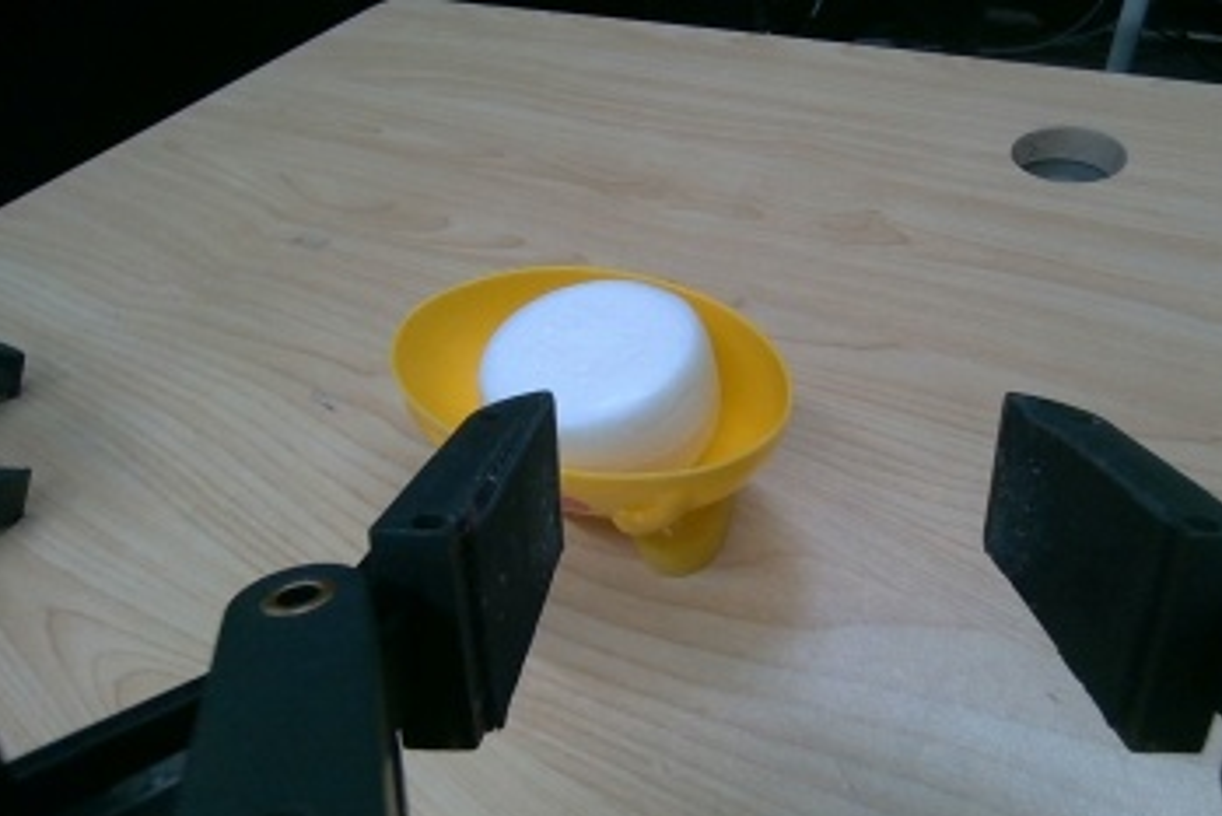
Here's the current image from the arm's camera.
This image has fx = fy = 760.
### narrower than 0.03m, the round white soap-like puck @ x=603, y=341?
Nope

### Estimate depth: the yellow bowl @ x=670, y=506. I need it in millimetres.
Approx. 194mm

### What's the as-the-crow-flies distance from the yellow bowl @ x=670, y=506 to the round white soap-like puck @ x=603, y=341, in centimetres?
Approx. 4.9cm

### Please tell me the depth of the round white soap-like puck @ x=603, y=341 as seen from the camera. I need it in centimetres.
Approx. 20.8cm

